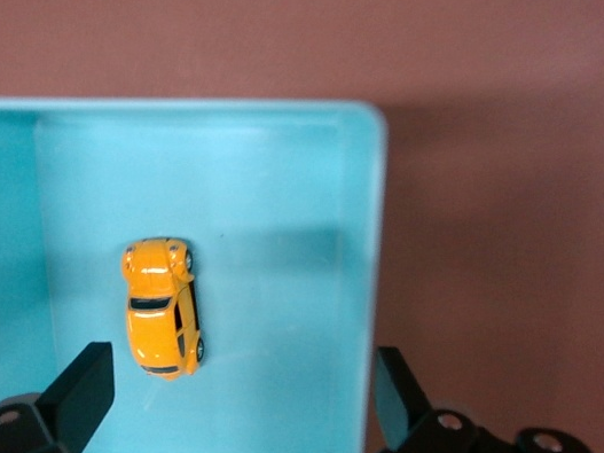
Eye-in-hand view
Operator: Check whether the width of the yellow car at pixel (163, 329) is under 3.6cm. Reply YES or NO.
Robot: NO
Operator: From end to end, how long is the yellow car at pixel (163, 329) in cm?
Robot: about 10.1cm
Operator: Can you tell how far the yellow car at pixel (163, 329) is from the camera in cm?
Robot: about 29.6cm
